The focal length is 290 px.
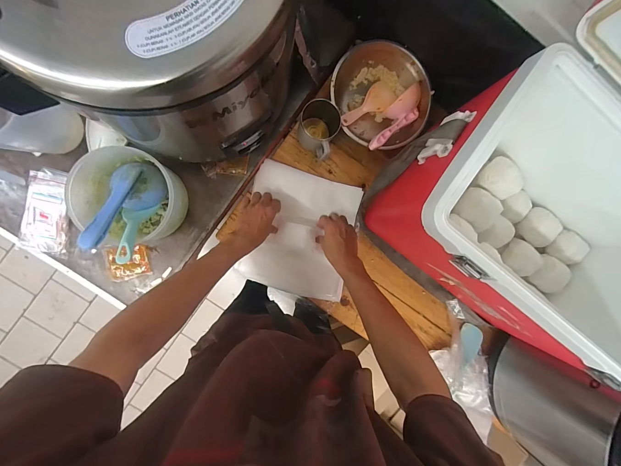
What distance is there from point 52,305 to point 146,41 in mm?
1570

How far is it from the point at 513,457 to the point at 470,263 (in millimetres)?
989

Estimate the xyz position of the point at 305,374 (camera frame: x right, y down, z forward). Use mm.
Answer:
(-7, 205, 420)

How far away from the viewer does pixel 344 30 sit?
0.65m

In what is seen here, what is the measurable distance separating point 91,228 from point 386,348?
0.50 metres

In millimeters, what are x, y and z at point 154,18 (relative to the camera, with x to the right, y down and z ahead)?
(-142, -196, 265)

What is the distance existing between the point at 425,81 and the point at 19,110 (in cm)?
70.4

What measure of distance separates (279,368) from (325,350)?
11.2 centimetres

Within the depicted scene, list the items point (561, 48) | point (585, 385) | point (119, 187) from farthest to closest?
point (585, 385) > point (119, 187) > point (561, 48)

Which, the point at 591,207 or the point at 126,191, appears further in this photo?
the point at 591,207

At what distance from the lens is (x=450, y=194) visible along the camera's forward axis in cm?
37.8

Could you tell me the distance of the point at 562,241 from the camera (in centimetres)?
64.4

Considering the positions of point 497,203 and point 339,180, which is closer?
point 497,203

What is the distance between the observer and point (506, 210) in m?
0.64

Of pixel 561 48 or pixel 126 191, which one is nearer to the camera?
pixel 561 48

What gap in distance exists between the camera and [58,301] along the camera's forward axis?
1.34 metres

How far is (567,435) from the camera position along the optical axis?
22.22 inches

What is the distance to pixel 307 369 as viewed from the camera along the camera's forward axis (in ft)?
1.42

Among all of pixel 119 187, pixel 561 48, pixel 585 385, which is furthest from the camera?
pixel 585 385

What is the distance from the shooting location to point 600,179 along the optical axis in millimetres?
577

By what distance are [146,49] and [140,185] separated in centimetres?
31.8

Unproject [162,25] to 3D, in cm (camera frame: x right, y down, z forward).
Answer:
(-13.6, -19.0, 26.6)

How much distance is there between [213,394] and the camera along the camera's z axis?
0.901ft
